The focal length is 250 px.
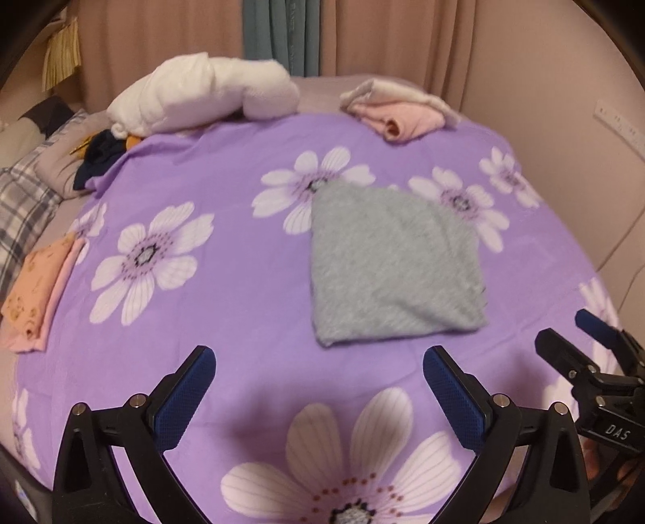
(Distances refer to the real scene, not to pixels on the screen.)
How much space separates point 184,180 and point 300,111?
0.39 metres

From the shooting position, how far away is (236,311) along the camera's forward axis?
0.897 feet

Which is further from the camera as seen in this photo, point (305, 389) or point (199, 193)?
point (199, 193)

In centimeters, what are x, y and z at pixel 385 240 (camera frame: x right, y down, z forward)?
(7.9, -4.4, 29.7)

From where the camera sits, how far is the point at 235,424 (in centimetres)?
20.0

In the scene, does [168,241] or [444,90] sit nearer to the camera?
[168,241]

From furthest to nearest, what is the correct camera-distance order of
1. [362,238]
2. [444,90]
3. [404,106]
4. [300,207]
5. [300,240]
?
[444,90], [404,106], [300,207], [300,240], [362,238]

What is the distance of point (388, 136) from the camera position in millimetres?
504

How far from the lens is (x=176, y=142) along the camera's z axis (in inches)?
18.41

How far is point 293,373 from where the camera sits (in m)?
0.23

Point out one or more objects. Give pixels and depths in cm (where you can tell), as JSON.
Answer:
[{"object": "folded pink garment", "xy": [397, 119], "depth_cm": 46.7}, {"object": "purple flowered bedsheet", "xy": [226, 315], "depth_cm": 26.9}, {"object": "grey garment", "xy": [389, 263], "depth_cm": 28.2}, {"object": "plaid pillow", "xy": [20, 200]}]

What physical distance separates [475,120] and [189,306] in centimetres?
164.6

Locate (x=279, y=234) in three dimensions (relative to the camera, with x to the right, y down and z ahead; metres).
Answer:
(-0.062, -0.063, 0.365)

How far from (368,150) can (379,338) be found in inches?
17.51

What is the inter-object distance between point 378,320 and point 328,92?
894mm

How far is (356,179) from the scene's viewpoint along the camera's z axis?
1.508 feet

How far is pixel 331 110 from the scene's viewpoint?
0.63 meters

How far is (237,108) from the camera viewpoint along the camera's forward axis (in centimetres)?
47.0
